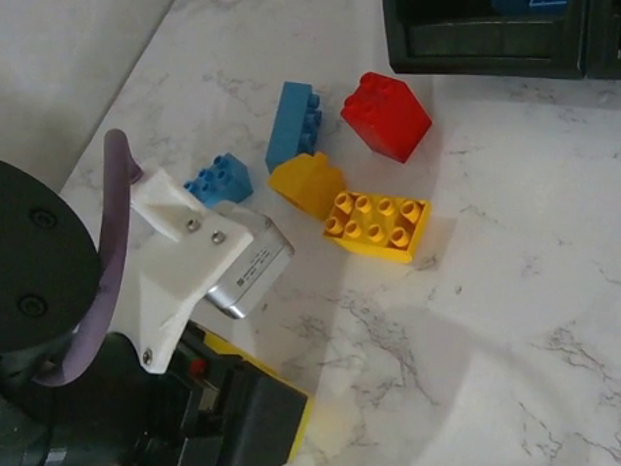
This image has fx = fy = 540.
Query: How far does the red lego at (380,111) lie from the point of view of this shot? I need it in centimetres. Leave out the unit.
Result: 30.2
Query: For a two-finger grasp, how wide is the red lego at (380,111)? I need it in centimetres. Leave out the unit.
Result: 4.8
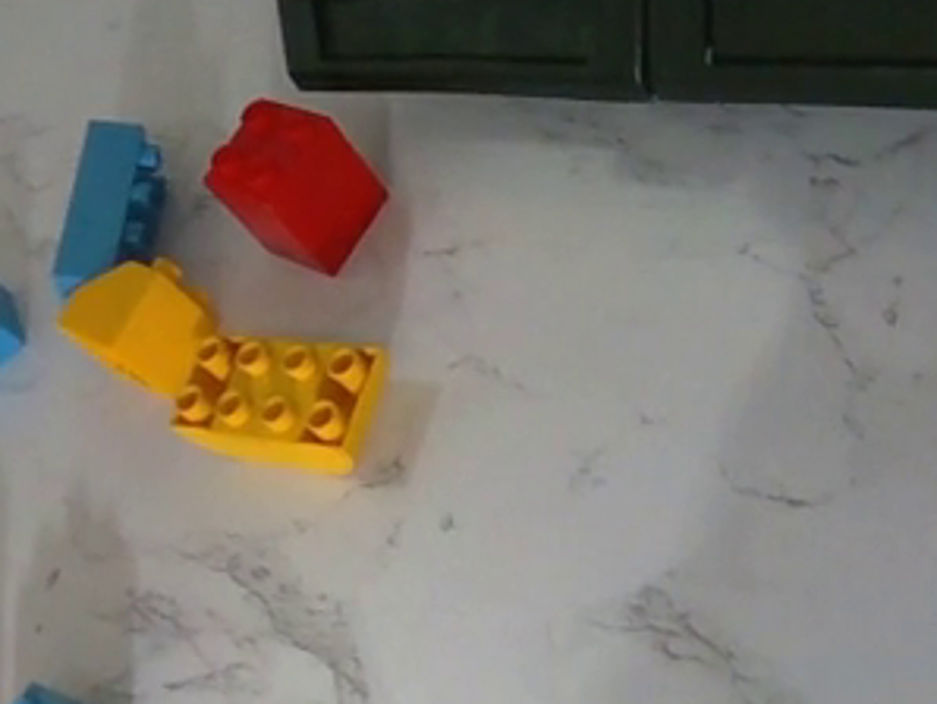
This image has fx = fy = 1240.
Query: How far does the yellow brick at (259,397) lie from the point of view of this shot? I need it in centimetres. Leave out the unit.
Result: 34.8
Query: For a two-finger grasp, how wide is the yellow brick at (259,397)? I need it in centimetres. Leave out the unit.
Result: 3.5
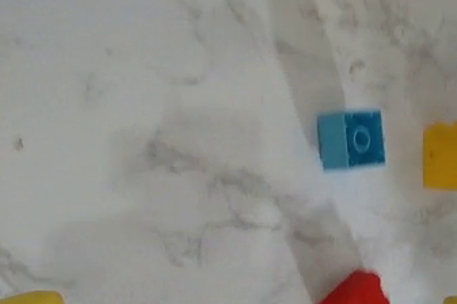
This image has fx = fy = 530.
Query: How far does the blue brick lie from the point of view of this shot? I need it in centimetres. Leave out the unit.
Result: 29.1
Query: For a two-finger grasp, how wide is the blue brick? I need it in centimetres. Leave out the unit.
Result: 3.6
